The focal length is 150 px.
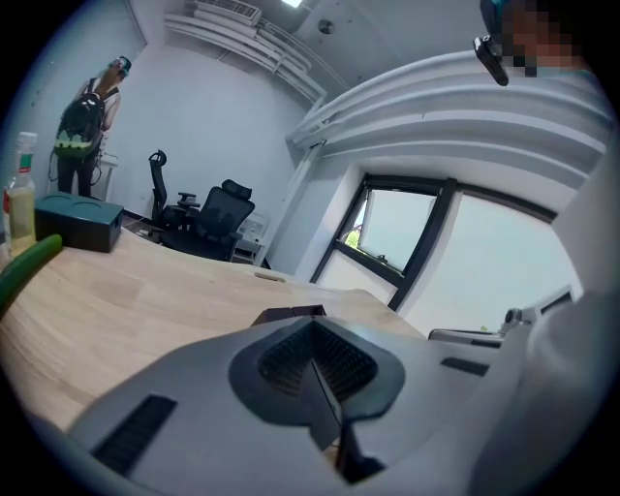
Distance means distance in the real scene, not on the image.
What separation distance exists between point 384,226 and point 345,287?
75.0 cm

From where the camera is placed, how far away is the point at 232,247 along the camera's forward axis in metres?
1.09

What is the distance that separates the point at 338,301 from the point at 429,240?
808mm

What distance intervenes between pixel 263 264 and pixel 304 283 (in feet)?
5.84

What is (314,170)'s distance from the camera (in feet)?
6.56

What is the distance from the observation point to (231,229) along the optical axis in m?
1.32

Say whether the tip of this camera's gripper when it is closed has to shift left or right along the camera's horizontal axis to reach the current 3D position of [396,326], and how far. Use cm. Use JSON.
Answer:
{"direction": "right", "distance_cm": 36.9}

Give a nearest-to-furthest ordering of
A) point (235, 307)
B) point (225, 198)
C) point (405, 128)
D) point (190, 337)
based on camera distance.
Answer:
point (190, 337), point (235, 307), point (405, 128), point (225, 198)

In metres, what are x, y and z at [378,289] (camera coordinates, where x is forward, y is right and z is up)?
(1.115, 0.561, -0.354)

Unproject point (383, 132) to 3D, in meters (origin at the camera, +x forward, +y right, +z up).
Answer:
(1.028, 0.650, 1.016)

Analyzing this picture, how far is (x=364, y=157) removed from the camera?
1.24m

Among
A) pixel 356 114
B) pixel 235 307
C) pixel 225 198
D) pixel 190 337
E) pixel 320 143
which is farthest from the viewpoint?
pixel 320 143

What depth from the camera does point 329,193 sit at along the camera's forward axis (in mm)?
1497

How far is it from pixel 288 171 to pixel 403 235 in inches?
71.96

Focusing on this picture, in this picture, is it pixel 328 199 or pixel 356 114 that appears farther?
pixel 328 199

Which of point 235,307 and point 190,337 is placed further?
point 235,307

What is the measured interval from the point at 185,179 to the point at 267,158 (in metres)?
1.17

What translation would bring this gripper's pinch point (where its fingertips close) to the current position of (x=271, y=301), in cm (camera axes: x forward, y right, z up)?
(25.0, -10.7, -9.1)

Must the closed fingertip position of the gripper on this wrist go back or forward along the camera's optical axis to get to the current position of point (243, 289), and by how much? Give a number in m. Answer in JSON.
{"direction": "forward", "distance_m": 0.239}

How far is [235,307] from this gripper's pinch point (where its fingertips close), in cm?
24.4

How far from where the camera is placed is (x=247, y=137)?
1.65m

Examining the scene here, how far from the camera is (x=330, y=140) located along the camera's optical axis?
1.62 m

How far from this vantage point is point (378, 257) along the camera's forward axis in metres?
1.48

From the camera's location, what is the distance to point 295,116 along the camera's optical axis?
181.7 centimetres

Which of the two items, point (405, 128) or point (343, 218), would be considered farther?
point (343, 218)

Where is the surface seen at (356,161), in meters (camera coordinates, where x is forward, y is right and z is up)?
(1.351, 0.485, 0.878)

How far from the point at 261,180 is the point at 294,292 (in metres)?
1.98
